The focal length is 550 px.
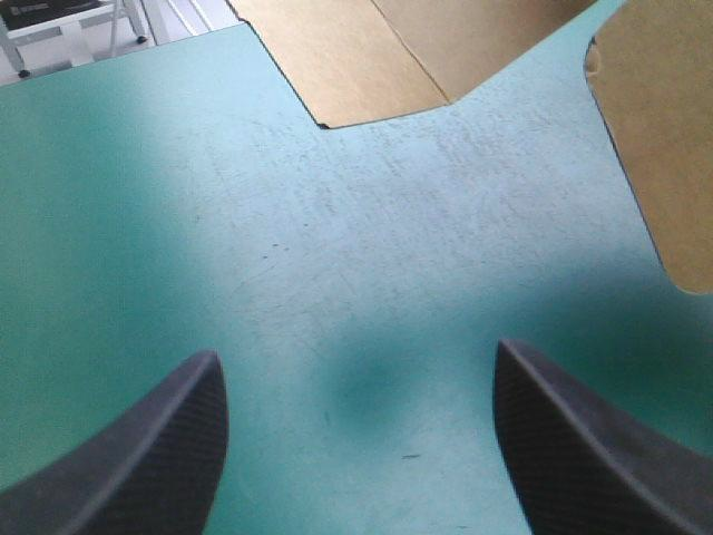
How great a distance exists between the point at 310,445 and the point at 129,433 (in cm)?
23.2

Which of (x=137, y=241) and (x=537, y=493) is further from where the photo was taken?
(x=137, y=241)

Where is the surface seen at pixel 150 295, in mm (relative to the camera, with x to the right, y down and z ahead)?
(-142, 40, 392)

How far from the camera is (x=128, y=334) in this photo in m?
0.37

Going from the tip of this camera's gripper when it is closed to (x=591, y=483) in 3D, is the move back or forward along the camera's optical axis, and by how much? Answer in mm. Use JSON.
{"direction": "back", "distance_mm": 44}

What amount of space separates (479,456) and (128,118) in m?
0.48

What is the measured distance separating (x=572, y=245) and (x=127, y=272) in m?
0.32

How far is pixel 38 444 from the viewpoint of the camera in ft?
1.04

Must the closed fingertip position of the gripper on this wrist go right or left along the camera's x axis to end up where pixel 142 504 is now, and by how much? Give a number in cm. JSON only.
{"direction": "left", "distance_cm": 3.1}

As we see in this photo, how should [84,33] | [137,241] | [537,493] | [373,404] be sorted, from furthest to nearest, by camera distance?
1. [84,33]
2. [137,241]
3. [373,404]
4. [537,493]

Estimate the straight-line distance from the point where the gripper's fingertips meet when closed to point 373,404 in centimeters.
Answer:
20.5

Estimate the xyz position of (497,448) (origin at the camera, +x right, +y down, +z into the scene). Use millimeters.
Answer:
(76, 109, 290)

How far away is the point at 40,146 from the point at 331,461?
44.5cm

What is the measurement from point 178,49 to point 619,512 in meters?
0.72

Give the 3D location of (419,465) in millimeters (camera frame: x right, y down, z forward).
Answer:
(35, 117, 287)

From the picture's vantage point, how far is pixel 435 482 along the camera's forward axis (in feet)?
0.92

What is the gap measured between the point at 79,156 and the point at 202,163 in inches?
5.00

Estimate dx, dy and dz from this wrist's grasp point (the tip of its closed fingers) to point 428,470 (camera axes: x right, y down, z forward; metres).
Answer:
(0.038, 0.087, 0.165)

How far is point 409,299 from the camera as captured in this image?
367 millimetres

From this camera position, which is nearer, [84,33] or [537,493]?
[537,493]

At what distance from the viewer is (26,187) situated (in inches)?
19.74

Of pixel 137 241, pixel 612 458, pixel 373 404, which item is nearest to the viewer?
pixel 612 458

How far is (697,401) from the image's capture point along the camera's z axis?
0.30 meters

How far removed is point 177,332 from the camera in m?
0.37

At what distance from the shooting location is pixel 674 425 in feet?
0.95

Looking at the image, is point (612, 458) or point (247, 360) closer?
point (612, 458)

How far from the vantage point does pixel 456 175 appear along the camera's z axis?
17.94 inches
